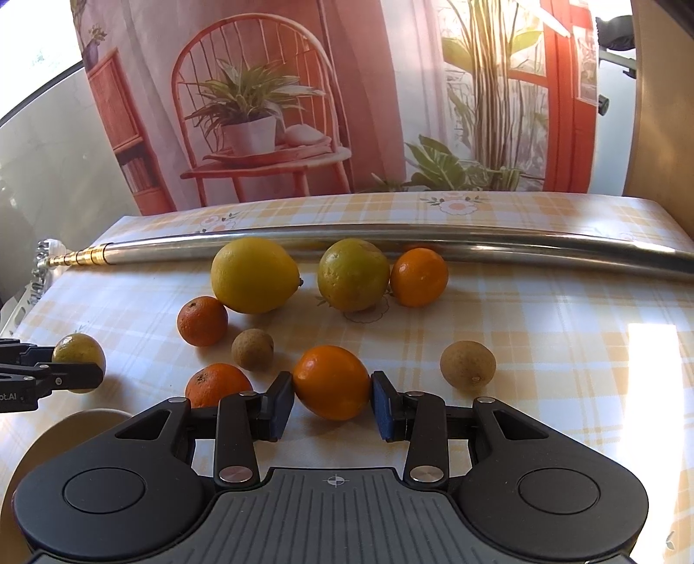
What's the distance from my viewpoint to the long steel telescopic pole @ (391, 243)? about 239 millimeters
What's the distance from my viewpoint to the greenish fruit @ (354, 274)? about 198 millimeters
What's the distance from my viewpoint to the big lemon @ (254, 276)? about 210 millimeters
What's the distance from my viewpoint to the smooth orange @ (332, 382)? about 131 millimeters
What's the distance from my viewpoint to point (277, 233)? about 270 millimeters
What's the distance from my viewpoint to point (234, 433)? about 73 millimeters
